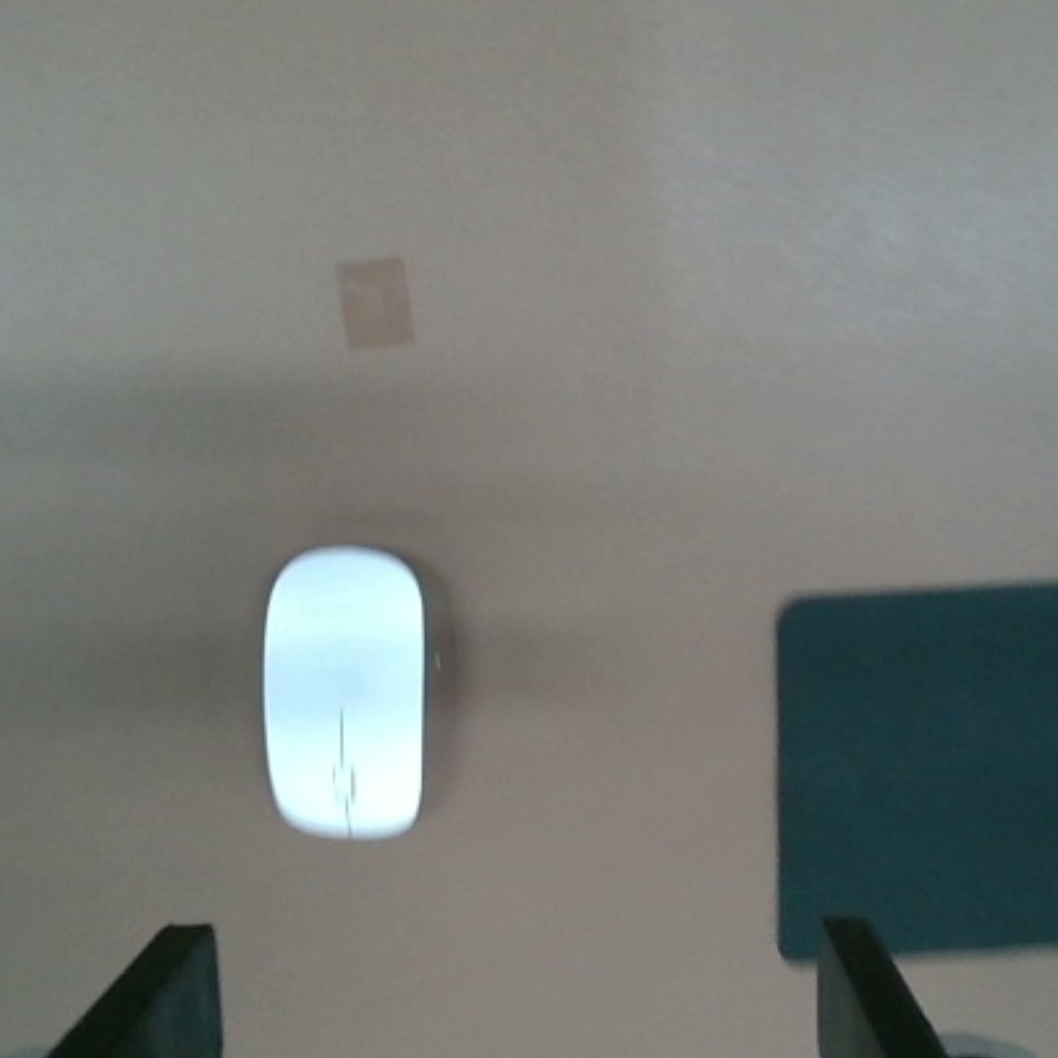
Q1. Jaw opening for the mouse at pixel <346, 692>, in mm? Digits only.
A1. 61

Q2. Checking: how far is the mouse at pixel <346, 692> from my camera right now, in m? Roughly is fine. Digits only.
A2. 0.38

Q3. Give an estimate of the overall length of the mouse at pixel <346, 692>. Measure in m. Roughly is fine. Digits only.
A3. 0.11

